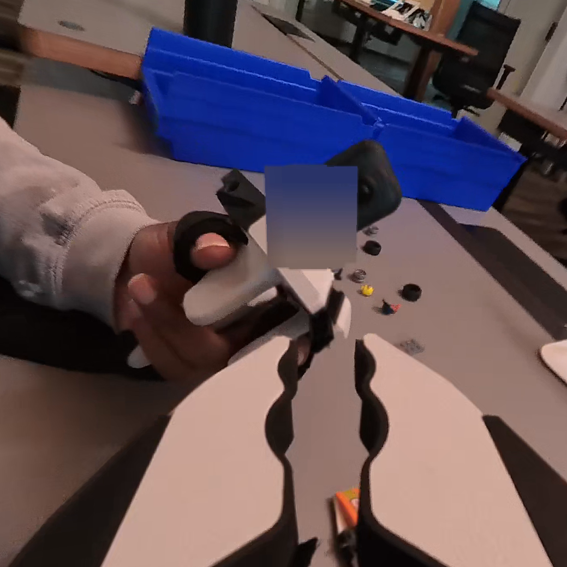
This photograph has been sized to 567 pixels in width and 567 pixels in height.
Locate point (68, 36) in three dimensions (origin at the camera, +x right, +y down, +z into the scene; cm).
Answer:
(-28.5, -32.0, 72.0)

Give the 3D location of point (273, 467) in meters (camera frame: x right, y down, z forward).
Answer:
(-0.002, 0.035, 0.077)

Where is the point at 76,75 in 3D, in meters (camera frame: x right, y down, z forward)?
(-0.310, -0.302, 0.796)

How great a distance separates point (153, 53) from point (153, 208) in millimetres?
332

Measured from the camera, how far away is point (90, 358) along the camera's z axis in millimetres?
297

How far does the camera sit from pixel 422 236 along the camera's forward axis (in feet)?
2.101

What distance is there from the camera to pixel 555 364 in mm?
439

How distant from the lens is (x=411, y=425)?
0.281 feet

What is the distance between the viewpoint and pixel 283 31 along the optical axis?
4.754 feet

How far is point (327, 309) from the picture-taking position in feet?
0.509

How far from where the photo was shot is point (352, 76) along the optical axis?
120.0cm

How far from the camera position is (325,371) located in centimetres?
35.1

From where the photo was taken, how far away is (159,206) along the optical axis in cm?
51.5
